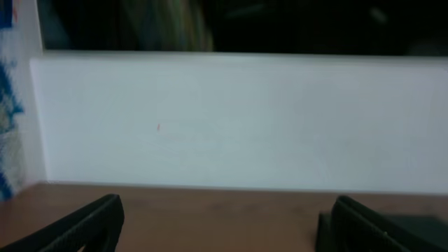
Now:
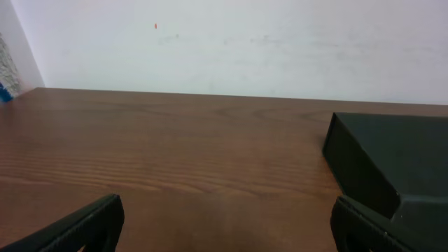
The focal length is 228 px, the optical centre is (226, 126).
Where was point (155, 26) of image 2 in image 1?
[158, 126]
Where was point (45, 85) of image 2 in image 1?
[48, 178]
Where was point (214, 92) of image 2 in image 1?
[209, 185]
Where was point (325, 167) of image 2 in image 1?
out of view
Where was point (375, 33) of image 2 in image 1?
[348, 131]
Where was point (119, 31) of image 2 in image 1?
[126, 131]
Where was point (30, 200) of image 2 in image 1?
out of view
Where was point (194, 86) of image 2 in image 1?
[191, 179]
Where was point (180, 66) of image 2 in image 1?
[178, 161]
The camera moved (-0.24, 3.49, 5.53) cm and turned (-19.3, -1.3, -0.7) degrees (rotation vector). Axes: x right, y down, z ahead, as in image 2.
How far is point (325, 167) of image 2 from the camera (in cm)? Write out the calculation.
In image 1: out of view, so can't triangulate
Depth ~ 38.1 cm
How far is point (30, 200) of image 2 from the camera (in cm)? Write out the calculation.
In image 1: out of view, so can't triangulate
Depth ~ 30.0 cm
